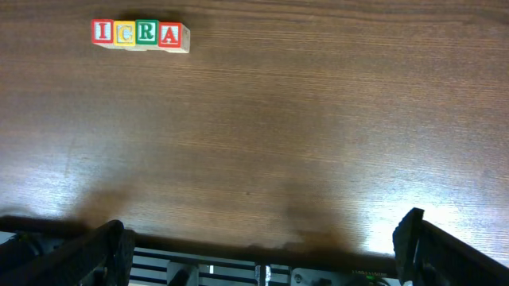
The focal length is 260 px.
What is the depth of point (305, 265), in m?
0.354
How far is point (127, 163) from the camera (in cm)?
38.1
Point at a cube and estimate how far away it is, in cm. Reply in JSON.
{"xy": [147, 26], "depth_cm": 32.2}
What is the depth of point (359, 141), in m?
0.337
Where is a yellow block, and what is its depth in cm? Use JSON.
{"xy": [124, 27], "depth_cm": 32.6}
